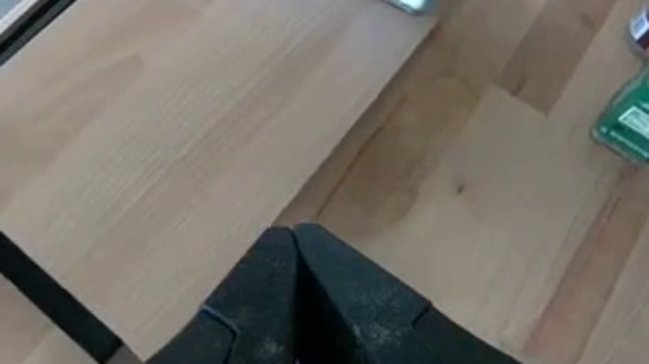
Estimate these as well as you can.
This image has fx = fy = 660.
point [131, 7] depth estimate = 0.420 metres
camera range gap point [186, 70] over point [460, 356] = 0.342 metres
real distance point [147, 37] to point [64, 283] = 0.166 metres
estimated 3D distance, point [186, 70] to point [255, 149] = 0.070 metres
